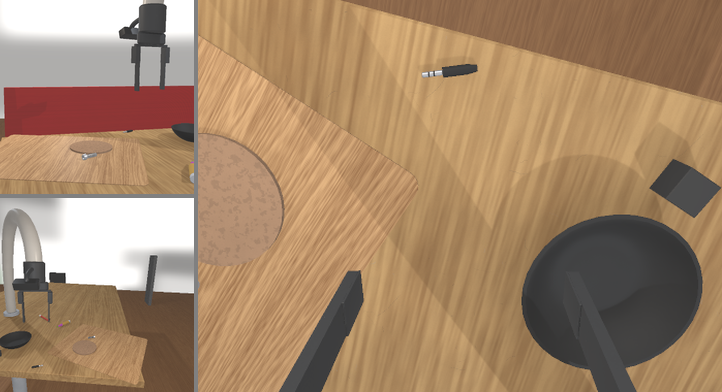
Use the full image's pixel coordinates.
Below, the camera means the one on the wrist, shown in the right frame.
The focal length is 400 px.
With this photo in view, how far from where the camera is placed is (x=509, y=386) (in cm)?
35.0

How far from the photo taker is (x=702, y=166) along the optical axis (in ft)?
0.943

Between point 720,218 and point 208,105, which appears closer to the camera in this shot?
point 208,105

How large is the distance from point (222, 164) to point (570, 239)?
0.840ft

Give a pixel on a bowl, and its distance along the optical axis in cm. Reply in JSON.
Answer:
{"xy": [622, 285], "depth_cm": 31.3}

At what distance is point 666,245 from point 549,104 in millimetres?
129

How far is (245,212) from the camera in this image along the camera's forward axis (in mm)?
297

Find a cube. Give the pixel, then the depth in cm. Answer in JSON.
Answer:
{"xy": [685, 188], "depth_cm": 26.6}

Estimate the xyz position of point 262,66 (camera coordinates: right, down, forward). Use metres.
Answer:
(-0.133, -0.087, 0.270)

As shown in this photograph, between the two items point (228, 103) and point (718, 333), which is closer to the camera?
point (228, 103)

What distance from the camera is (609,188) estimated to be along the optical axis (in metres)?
0.293

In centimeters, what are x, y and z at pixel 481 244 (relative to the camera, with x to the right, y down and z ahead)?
(1.7, 3.7, 30.8)

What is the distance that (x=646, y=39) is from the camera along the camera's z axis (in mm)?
936

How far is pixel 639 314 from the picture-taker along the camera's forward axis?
1.030 ft

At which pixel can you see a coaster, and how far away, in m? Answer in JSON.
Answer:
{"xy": [233, 202], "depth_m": 0.295}

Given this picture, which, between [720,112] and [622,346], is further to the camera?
[622,346]

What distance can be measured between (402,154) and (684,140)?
19.8cm

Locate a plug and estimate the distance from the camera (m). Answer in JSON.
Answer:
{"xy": [452, 70], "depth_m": 0.263}

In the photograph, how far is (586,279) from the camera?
312mm

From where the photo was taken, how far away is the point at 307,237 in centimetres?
30.7

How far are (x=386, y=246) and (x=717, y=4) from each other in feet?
3.269
